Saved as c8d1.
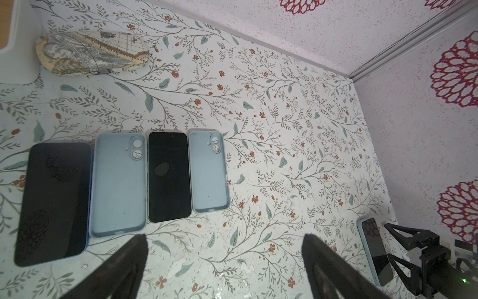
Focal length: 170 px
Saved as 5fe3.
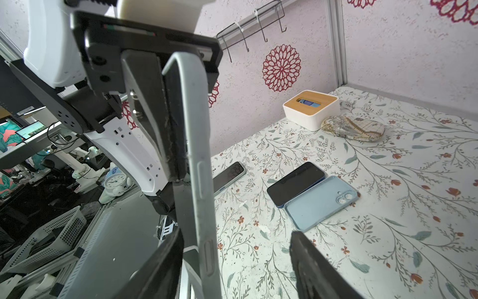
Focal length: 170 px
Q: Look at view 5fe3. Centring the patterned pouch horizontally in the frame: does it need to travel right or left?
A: left
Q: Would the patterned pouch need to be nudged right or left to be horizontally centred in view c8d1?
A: right
